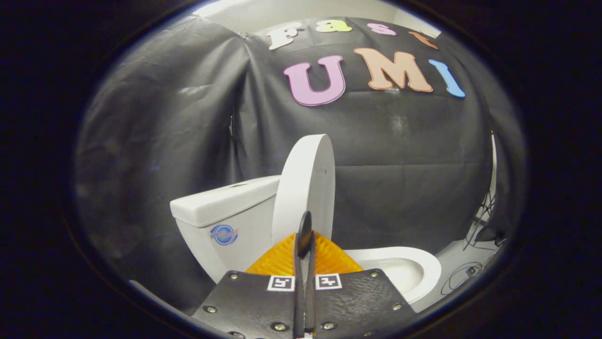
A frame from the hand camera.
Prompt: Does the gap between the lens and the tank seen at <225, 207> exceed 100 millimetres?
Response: yes

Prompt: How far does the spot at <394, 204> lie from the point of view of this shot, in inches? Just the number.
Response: 22.6

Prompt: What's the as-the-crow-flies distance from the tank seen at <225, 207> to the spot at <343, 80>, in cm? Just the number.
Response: 73.7

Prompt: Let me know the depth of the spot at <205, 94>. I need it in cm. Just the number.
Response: 50.3

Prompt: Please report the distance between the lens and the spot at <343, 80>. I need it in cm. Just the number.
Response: 57.5

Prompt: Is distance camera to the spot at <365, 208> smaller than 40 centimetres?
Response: no

